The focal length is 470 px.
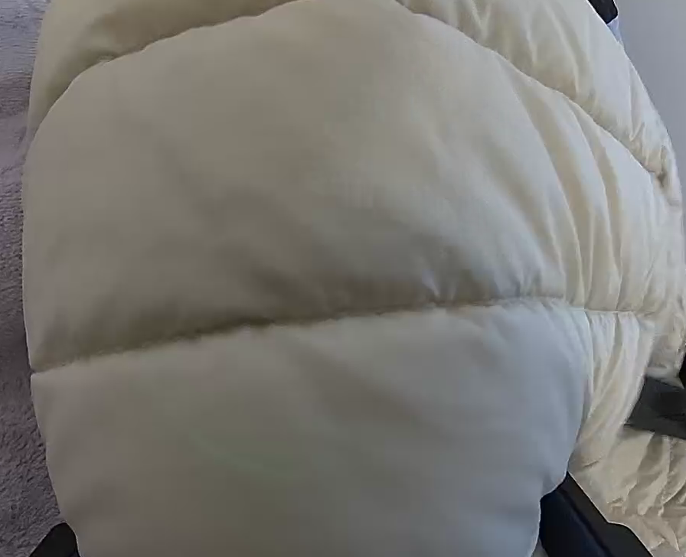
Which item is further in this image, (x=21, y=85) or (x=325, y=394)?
(x=21, y=85)

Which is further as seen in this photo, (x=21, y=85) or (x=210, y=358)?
(x=21, y=85)

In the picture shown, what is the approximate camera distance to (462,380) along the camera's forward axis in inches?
2.39

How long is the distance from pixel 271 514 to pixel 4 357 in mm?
107

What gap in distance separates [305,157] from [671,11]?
1198mm

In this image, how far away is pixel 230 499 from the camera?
0.172 feet

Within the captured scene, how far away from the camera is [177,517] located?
53mm

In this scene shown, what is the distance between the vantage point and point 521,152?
2.72 inches

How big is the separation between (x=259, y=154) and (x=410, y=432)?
3.9cm

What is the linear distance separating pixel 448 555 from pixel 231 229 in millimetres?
55

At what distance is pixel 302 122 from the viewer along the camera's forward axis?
55 millimetres

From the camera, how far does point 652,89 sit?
0.817 m

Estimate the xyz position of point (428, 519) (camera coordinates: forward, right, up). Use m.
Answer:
(0.059, 0.012, -0.033)

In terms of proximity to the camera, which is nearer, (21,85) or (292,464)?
(292,464)

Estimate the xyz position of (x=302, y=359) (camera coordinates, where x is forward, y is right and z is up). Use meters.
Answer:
(0.055, -0.005, -0.009)

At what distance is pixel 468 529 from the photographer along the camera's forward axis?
0.206ft

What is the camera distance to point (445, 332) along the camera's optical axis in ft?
0.197

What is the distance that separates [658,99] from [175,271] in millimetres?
1112

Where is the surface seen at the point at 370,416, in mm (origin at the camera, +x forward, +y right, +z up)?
(56, 3, -17)

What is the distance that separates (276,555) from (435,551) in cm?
2.4

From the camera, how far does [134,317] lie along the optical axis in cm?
5.6
